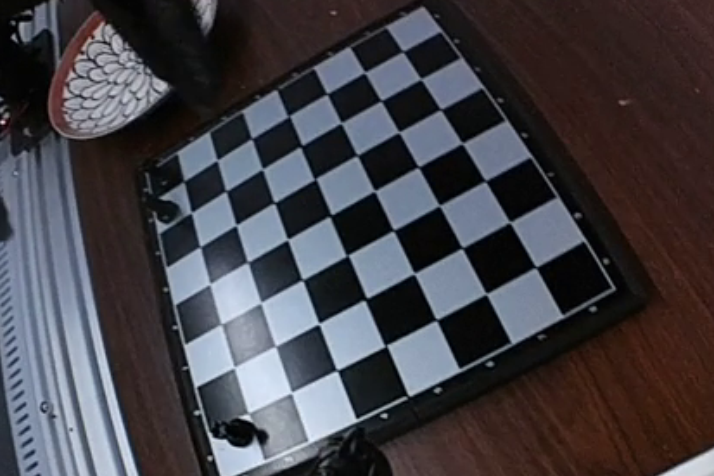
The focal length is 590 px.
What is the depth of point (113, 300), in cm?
44.1
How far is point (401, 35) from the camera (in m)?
0.409
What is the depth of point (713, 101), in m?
0.324
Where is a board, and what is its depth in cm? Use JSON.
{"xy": [389, 241], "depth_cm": 35.3}
